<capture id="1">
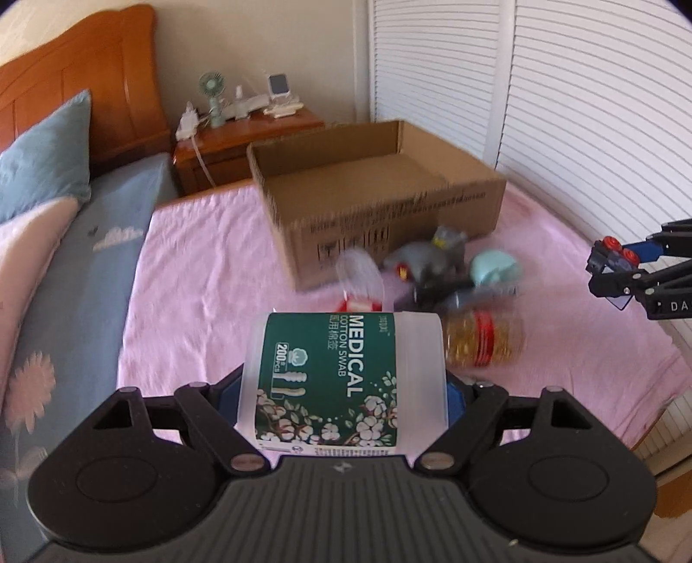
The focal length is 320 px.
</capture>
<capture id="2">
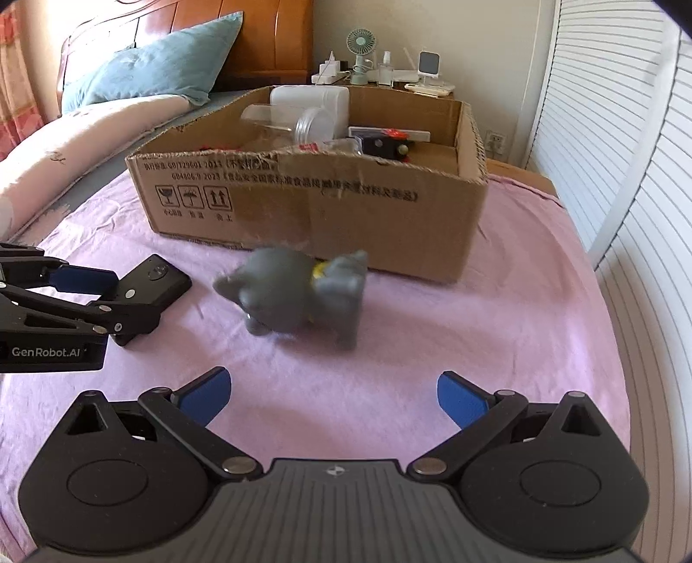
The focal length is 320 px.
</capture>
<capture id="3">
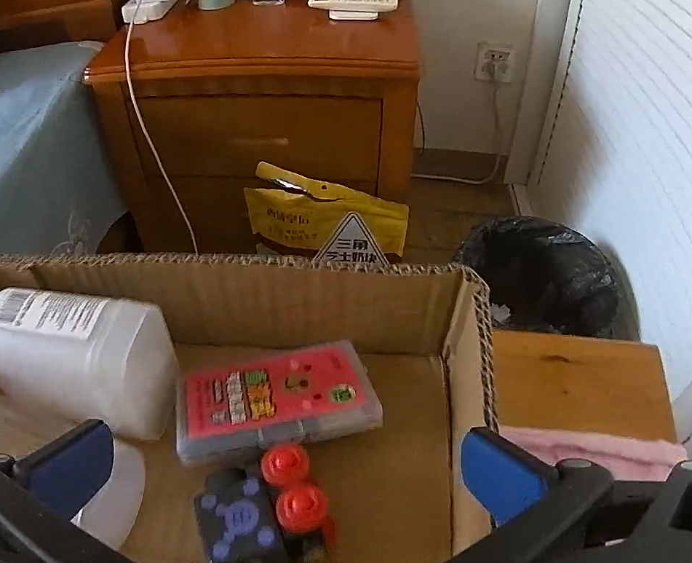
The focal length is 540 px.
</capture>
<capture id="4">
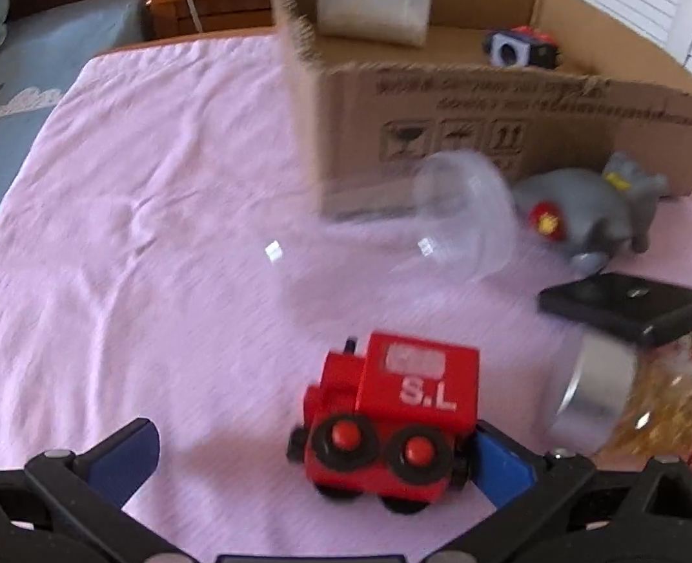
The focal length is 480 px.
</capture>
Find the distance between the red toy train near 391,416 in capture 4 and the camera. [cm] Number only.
12.0

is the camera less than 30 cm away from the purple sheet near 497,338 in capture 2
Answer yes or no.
Yes.

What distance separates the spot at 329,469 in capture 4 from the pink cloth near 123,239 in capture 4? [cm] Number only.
15.6

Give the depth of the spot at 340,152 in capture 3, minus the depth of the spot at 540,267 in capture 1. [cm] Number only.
46.8

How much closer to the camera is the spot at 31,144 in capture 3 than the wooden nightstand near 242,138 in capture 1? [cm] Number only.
23.8

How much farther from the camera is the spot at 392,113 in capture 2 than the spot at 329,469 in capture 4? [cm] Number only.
22.5

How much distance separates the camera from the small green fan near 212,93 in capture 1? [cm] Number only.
88.1

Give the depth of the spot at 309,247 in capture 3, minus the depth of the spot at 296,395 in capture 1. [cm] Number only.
71.8

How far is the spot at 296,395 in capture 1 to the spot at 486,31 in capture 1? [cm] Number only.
85.9

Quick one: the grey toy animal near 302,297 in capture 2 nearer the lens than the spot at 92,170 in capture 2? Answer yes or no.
Yes.

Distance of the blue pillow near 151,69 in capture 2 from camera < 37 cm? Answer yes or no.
No.

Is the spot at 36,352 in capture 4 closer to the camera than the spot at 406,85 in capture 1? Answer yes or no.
Yes.

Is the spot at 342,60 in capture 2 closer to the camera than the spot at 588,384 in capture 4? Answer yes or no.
No.

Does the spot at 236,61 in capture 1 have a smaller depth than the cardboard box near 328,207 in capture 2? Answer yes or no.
No.

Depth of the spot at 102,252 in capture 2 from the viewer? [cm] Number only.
23.4

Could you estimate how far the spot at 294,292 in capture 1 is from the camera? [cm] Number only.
30.4

